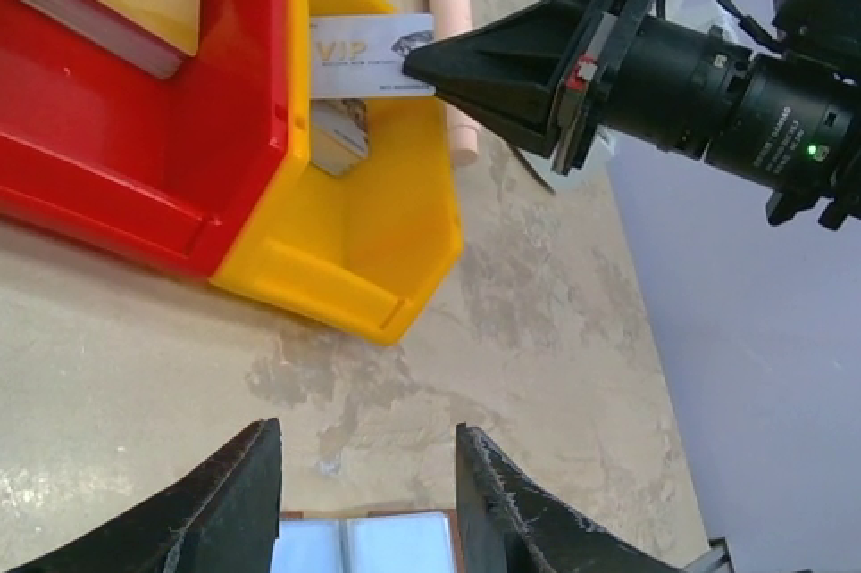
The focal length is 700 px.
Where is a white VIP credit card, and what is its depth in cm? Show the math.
Pixel: (359, 50)
Endpoints: (372, 16), (372, 97)
Span in the image = 97 - 16 = 81 px
Actual span ≈ 4.4 cm
Depth = focal length * actual span / span in the image = 700 * 4.4 / 81 = 38.0 cm
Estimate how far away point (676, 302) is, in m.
0.81
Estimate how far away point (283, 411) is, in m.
0.34
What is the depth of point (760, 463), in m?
0.75
